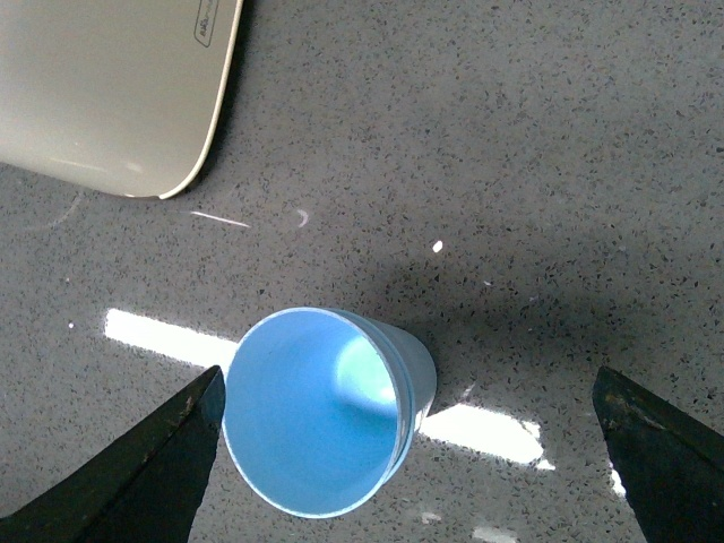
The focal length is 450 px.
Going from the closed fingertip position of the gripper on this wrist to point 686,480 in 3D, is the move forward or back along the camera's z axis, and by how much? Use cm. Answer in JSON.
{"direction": "back", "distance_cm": 2.5}

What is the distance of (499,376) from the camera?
0.235m

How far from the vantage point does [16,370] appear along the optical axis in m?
0.376

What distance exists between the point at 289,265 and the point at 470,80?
153 mm

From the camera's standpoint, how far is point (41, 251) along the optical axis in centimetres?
37.6

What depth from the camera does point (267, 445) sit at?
189 mm

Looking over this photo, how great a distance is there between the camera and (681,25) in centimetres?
21.6

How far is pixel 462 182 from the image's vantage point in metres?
0.250

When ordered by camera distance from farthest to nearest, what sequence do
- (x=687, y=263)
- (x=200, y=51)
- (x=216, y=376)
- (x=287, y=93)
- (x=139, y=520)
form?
(x=287, y=93), (x=200, y=51), (x=687, y=263), (x=216, y=376), (x=139, y=520)

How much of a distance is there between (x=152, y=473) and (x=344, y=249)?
20.9 centimetres

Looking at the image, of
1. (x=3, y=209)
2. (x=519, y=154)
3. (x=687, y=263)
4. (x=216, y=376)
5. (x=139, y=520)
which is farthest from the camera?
(x=3, y=209)

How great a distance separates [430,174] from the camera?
10.13 inches

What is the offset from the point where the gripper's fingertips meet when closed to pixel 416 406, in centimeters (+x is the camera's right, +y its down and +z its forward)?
(1.4, 3.1, 8.6)

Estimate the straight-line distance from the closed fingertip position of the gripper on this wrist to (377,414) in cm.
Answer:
15.6

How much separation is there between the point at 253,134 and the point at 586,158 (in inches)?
8.14

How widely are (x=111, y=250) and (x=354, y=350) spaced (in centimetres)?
21.8

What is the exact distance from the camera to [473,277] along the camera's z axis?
243mm

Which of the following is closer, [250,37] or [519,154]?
[519,154]

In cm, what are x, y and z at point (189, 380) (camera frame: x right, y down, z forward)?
(-11.9, 7.1, 30.8)

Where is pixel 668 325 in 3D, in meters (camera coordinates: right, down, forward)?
(0.142, 0.023, 0.208)

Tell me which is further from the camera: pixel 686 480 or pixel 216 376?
pixel 216 376

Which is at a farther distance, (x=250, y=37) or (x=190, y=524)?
(x=250, y=37)

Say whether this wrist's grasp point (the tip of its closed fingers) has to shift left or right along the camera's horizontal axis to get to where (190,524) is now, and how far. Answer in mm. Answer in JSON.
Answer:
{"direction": "left", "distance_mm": 41}

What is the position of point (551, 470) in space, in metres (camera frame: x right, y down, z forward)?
(0.094, 0.096, 0.222)

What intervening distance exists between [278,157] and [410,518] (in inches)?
9.14

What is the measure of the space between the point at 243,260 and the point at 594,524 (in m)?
0.246

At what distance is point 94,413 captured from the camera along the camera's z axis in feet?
1.111
